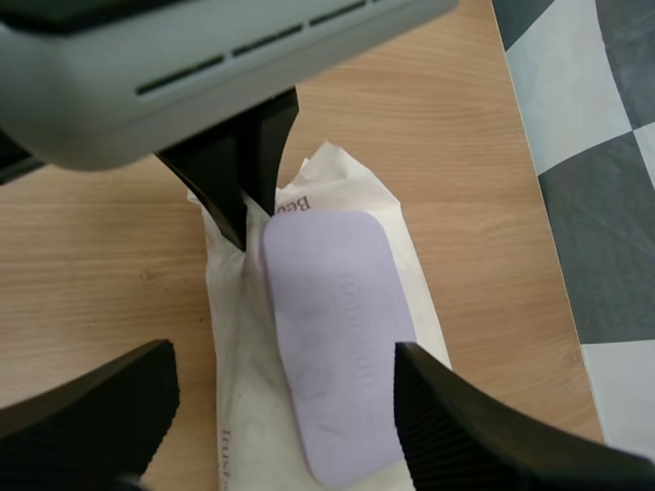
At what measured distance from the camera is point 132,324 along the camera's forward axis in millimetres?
215

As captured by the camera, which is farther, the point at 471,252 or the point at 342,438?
the point at 471,252

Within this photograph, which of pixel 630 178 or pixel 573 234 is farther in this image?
pixel 573 234

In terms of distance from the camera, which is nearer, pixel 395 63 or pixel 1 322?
pixel 1 322

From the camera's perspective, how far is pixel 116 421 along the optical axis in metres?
0.086

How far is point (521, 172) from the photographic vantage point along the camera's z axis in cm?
35.4

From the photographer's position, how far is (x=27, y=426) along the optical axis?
2.45 inches

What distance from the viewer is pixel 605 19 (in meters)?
0.314

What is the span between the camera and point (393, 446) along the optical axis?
176 millimetres

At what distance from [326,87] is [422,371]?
0.845 feet

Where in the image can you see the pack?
[230, 409]

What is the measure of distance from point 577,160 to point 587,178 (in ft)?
0.061

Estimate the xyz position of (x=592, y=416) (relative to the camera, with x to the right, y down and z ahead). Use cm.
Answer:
(21.2, 13.6, 31.8)

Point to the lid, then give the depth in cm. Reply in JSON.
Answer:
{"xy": [338, 338], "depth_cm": 17.3}

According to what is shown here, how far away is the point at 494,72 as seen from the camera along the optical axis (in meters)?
0.373

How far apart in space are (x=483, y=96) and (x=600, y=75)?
0.292 ft

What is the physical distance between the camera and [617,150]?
12.12 inches

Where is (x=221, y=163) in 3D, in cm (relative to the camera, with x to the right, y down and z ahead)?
(-4.1, -3.3, 15.0)

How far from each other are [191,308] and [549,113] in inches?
13.55
